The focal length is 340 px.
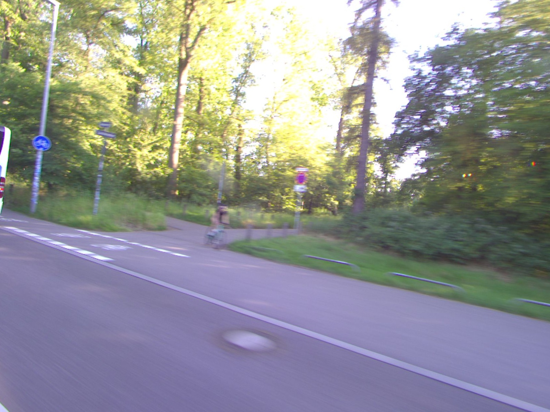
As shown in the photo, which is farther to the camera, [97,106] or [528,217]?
[97,106]

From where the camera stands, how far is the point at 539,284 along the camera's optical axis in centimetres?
1032

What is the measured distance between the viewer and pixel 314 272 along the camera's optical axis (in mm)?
9908

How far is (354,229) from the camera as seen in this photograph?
1559 centimetres

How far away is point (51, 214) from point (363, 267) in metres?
12.7

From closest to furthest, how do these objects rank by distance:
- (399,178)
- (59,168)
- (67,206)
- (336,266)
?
(336,266) → (67,206) → (59,168) → (399,178)

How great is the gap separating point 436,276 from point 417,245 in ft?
6.32

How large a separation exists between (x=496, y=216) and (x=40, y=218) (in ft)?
58.7

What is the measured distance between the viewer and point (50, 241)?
952 cm

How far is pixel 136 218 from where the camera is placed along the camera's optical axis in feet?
50.7

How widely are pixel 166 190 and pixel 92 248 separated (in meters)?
16.8

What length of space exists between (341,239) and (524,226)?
7.07m

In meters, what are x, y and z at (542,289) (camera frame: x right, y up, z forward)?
(8.33, -2.49, 10.07)

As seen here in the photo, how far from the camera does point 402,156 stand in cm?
2074

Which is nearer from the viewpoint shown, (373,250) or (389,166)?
(373,250)

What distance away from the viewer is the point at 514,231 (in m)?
11.8

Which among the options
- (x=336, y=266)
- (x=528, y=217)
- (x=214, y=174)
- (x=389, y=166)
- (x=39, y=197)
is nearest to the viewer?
(x=336, y=266)

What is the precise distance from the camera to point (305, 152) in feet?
95.8

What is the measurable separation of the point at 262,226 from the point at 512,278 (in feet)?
46.3

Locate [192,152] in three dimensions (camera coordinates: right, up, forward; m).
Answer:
(-6.80, 4.21, 28.60)

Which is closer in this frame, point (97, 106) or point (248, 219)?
point (97, 106)

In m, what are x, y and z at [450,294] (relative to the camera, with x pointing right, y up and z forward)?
(4.38, -2.11, 8.16)

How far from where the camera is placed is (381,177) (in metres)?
22.2
